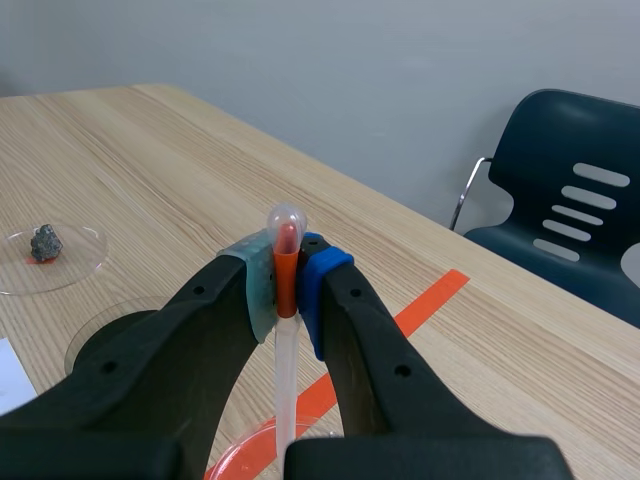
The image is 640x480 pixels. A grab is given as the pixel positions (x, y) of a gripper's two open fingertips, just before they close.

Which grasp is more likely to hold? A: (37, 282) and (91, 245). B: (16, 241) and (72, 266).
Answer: B

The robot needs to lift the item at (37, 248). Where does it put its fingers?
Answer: [[11, 266], [74, 235]]

